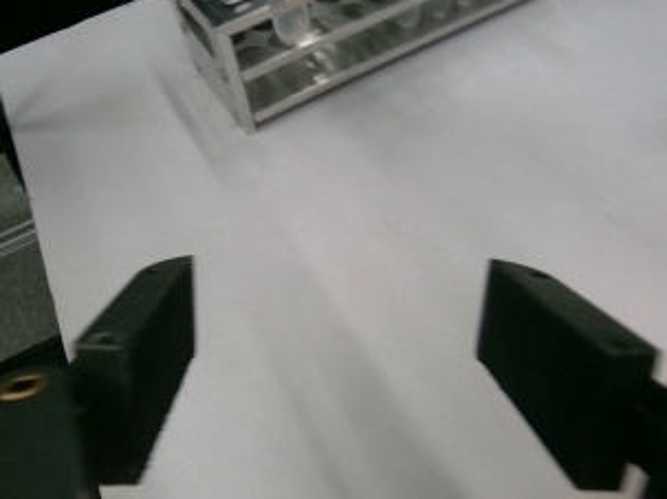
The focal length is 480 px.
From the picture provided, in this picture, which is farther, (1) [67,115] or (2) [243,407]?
(1) [67,115]

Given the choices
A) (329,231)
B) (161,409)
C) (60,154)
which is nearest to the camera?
(161,409)

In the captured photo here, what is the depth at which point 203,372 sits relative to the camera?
20.9cm

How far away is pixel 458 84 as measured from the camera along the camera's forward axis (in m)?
0.308

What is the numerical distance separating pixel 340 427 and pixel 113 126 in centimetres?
25.7

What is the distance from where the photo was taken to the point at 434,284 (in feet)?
0.738

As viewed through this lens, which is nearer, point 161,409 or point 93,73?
point 161,409

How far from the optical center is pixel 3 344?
0.982 meters

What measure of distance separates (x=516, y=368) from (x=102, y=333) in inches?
2.94

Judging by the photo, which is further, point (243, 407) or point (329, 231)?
point (329, 231)

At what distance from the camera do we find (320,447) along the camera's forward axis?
18.7 cm

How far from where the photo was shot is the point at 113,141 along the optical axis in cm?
31.1

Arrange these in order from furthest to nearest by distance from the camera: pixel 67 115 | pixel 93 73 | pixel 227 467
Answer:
pixel 93 73
pixel 67 115
pixel 227 467

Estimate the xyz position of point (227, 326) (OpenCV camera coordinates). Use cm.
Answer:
(-5.0, 3.6, 22.2)

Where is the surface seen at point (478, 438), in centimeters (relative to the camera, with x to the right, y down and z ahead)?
(5.4, 7.1, 18.4)

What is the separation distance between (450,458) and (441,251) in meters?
0.094

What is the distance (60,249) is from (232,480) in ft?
0.546

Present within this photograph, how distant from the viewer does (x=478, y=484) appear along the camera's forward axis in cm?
17.5

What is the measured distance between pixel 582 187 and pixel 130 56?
33.6 cm

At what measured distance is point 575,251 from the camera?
0.228 meters

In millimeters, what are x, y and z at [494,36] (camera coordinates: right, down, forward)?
(108, -145, 335)

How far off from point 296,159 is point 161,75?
14.9cm

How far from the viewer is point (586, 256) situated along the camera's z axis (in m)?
0.226
